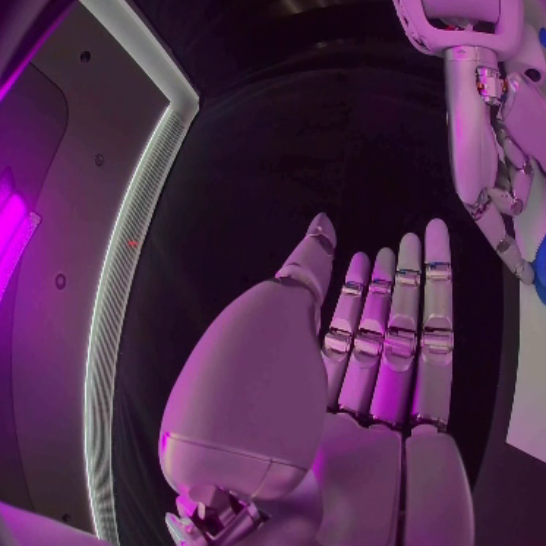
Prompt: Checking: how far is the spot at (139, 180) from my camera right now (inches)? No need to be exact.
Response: The camera is 44 inches from the spot at (139, 180).

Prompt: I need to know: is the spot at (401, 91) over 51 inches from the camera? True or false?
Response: False.

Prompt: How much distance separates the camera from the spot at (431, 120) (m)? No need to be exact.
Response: Close to 0.45 metres.

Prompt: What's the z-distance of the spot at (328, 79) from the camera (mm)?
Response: Depth: 637 millimetres.

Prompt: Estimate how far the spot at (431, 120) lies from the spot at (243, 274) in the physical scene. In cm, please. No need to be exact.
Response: About 72 centimetres.

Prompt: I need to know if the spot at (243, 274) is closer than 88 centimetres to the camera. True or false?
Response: True.

